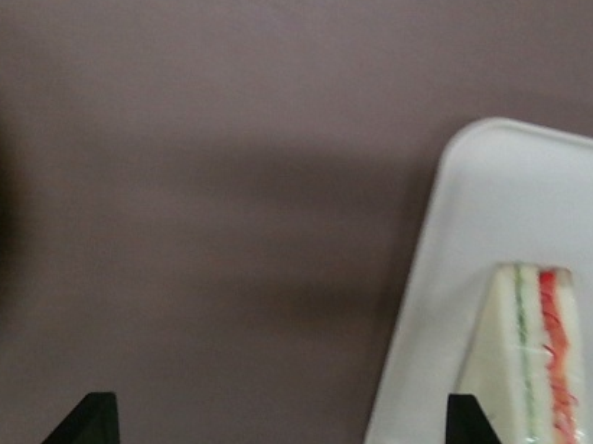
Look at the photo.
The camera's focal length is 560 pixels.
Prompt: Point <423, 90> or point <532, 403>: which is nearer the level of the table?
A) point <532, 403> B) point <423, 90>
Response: B) point <423, 90>

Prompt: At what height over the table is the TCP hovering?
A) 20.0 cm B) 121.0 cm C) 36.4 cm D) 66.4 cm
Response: A) 20.0 cm

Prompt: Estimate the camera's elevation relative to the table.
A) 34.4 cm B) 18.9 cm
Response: A) 34.4 cm

